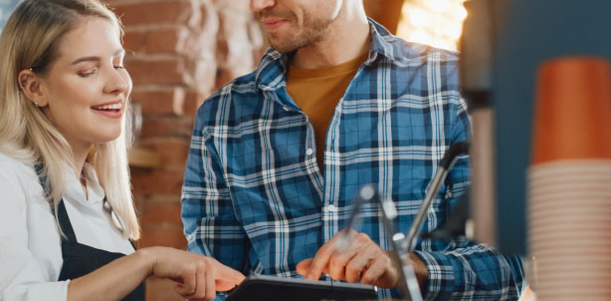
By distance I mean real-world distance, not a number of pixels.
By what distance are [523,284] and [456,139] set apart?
11.2 inches

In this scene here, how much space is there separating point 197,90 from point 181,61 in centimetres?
10

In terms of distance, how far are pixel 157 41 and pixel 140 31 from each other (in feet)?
0.22

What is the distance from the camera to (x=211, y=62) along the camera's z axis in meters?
3.55

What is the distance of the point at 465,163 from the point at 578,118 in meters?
1.22

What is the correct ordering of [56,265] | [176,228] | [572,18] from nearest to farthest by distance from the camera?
1. [572,18]
2. [56,265]
3. [176,228]

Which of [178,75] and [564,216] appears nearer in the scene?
[564,216]

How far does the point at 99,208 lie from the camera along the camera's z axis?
2016 millimetres

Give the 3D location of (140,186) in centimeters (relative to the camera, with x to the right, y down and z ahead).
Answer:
(-49, 11, 349)

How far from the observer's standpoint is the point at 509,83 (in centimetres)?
108

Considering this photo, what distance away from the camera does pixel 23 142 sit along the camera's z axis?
195 cm

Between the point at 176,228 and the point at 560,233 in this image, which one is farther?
the point at 176,228

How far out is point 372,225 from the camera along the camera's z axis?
2.04 metres

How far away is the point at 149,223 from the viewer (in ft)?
11.3

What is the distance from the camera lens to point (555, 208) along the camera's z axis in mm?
877

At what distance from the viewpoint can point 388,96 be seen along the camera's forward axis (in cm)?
214

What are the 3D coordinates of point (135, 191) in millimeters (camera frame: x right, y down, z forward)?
(-508, 123, 3480)

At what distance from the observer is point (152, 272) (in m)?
1.73

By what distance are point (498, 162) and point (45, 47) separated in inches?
45.0

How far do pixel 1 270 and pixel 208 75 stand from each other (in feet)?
6.66

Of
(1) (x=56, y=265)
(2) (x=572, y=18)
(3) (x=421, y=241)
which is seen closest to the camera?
(2) (x=572, y=18)

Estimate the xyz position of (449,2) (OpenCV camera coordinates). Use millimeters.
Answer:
(541, -557, 4507)
